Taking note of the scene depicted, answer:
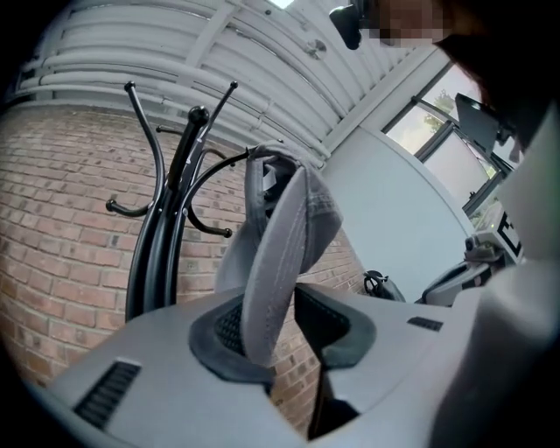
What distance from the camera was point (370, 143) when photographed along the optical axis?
1312 millimetres

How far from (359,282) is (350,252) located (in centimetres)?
33.1

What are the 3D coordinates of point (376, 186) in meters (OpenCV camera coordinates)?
(1.075, -0.399, 1.247)

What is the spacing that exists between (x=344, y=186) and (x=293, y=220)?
1.735m

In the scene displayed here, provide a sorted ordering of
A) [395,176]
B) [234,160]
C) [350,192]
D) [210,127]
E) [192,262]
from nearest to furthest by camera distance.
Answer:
[234,160] → [210,127] → [192,262] → [395,176] → [350,192]

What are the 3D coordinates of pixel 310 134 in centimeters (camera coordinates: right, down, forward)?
(43.1, -125.6, 164.3)

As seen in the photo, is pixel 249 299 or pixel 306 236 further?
pixel 306 236

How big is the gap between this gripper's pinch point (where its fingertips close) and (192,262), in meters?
0.415

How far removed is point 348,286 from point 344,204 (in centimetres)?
102.2

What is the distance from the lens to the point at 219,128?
39.40 inches

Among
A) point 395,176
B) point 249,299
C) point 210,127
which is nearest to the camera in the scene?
point 249,299

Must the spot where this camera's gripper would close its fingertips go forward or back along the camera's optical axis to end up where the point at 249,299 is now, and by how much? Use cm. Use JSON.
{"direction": "back", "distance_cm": 4.0}

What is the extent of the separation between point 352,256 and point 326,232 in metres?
1.336

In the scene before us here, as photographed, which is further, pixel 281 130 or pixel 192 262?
pixel 281 130

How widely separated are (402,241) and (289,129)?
61.95 inches

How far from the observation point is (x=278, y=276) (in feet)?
0.281

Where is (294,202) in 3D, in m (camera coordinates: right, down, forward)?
(0.011, -0.015, 0.096)

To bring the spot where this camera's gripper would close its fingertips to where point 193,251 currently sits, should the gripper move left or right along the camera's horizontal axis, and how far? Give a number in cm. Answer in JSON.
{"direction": "left", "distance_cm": 30.9}

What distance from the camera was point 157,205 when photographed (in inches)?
5.25

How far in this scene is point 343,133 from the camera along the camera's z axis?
151.3 cm

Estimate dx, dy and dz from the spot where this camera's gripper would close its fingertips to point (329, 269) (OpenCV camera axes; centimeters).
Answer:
(32.9, 26.8, 72.6)

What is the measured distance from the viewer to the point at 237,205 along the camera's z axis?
68.2 cm

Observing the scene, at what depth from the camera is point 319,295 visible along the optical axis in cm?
8.0

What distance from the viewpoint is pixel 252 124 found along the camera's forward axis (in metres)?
1.020

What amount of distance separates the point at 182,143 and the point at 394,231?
157.0 centimetres

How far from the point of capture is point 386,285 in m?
0.688

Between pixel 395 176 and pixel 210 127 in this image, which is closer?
pixel 210 127
